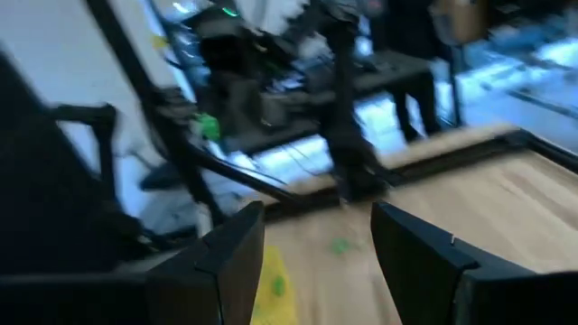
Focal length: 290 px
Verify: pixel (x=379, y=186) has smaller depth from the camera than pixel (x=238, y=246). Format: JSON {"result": false}
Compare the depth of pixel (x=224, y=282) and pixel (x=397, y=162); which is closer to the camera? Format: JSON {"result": "pixel (x=224, y=282)"}
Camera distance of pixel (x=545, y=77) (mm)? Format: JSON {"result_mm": 2824}
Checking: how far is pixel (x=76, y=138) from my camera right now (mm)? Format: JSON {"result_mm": 733}
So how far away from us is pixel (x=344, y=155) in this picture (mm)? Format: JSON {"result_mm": 635}
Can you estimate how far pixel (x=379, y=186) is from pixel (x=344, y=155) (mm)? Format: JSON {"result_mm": 110}
